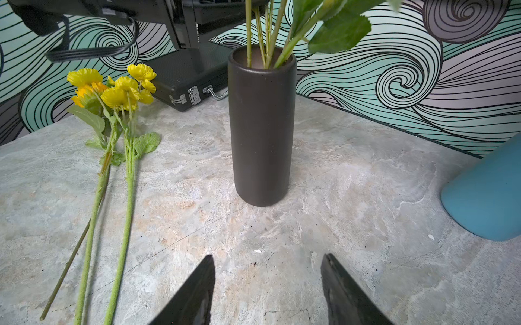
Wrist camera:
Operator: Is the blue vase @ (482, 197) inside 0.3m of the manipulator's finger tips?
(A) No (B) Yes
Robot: A
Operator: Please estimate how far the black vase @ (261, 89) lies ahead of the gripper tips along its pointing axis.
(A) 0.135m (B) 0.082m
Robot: A
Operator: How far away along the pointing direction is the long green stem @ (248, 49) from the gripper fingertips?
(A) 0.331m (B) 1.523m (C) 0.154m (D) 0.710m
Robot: C
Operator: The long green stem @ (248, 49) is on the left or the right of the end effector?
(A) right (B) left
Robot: B
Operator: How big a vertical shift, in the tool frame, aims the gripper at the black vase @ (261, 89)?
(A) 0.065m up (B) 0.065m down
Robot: A
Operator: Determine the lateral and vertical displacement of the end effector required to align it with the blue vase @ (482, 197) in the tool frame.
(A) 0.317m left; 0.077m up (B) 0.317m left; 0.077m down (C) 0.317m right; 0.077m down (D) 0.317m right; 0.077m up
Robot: C
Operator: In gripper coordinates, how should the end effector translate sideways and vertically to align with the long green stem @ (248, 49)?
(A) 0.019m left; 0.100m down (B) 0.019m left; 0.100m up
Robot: B
